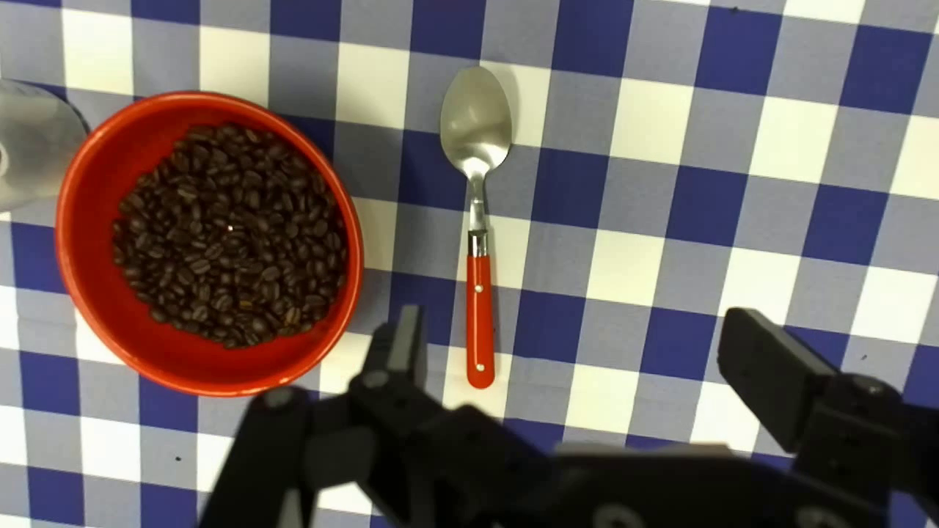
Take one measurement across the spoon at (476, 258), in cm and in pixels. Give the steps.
Physical span ≈ 18.9 cm
Endpoints: (476, 67), (476, 387)
Span in pixels = 387 - 67 = 320 px
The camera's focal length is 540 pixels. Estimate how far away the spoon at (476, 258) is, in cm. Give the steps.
Distance from the camera = focal length * physical span / span in pixels = 540 * 18.9 / 320 = 31.9 cm
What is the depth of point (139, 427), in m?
0.36
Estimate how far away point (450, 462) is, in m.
0.09
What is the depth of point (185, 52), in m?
0.31
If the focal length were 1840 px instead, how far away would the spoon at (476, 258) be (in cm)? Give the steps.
Distance from the camera = focal length * physical span / span in pixels = 1840 * 18.9 / 320 = 108.7 cm
